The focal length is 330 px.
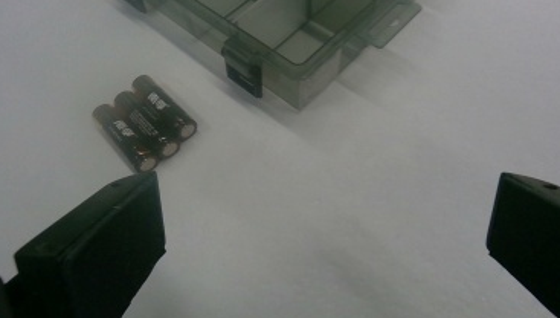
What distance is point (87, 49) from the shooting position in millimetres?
237

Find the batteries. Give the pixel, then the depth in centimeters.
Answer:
[144, 123], 18.9 centimeters

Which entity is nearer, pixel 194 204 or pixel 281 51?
pixel 194 204

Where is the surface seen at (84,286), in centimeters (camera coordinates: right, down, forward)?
(-3.6, 2.3, 6.1)

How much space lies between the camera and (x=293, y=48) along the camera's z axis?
0.727 feet

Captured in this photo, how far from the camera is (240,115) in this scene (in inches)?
8.03

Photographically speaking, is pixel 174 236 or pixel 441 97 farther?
pixel 441 97

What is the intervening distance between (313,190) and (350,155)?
3.0 cm

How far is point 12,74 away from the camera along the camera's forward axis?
9.12 inches

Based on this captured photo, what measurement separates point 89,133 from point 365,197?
0.553 ft

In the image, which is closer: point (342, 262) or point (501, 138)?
point (342, 262)

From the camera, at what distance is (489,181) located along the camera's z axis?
0.174 metres

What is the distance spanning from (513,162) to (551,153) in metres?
0.023

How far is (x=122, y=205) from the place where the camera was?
0.074 metres

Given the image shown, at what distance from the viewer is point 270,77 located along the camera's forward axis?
0.189 m

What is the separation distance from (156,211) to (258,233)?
0.293 feet

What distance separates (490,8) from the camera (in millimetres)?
229

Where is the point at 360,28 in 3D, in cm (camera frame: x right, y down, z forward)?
(4.4, -7.0, 17.9)
